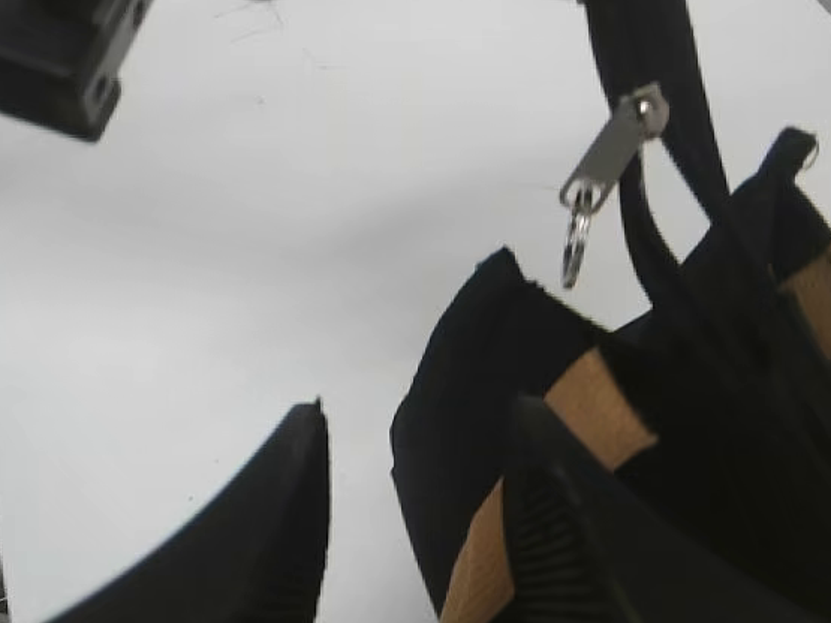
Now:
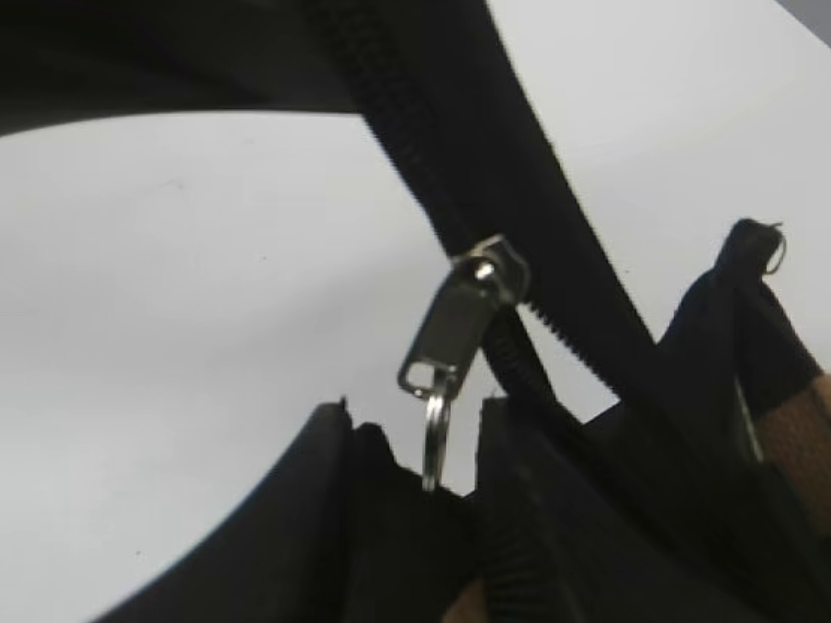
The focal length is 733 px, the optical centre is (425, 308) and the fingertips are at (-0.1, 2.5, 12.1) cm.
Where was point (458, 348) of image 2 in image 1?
[612, 168]
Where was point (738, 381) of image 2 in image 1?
[770, 261]
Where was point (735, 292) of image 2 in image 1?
[778, 179]
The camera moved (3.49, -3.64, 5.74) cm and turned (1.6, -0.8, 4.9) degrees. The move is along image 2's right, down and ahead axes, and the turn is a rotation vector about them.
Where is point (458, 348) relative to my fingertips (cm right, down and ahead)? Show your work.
Match in image 1: (612, 168)
Lens distortion: small
Corrected for the turn = (612, 168) rotated by (-1.6, 0.8, -4.9) degrees = (610, 173)
Shift in y = 173 - 348 = -175 px
Pixels from centre = 173 - 308 = -135 px
Depth = (focal length * move down - pixels from centre * move ahead) / shift = (733 * (-3.64) - (-135) * 5.74) / (-175) = (-2668.12 - (-774.9)) / (-175) = -1893.22 / (-175) = 10.8 cm
Right of the camera = (x - centre x) * depth / focal length = (458 - 425) * 10.8 / 733 = 0.5 cm
Down from the camera = (y - centre y) * depth / focal length = (348 - 308) * 10.8 / 733 = 0.6 cm
Offset = (right, down, depth) - fingertips = (0.5, 0.6, 10.8) - (-0.1, 2.5, 12.1) = (0.6, -1.9, -1.3) cm
Between the fingers? no
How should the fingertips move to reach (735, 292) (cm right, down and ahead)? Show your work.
Match in image 1: (778, 179)
Lens distortion: small
Corrected for the turn = (778, 179) rotated by (-1.6, 0.8, -4.9) degrees = (777, 169)
Shift in y = 169 - 292 = -123 px
Pixels from centre = 169 - 308 = -139 px
Depth = (focal length * move down - pixels from centre * move ahead) / shift = (733 * (-3.64) - (-139) * 5.74) / (-123) = (-2668.12 - (-797.86)) / (-123) = -1870.26 / (-123) = 15.2 cm
Right of the camera = (x - centre x) * depth / focal length = (735 - 425) * 15.2 / 733 = 6.4 cm
Down from the camera = (y - centre y) * depth / focal length = (292 - 308) * 15.2 / 733 = -0.3 cm
Offset = (right, down, depth) - fingertips = (6.4, -0.3, 15.2) - (-0.1, 2.5, 12.1) = (6.5, -2.8, 3.1) cm
Between the fingers? no
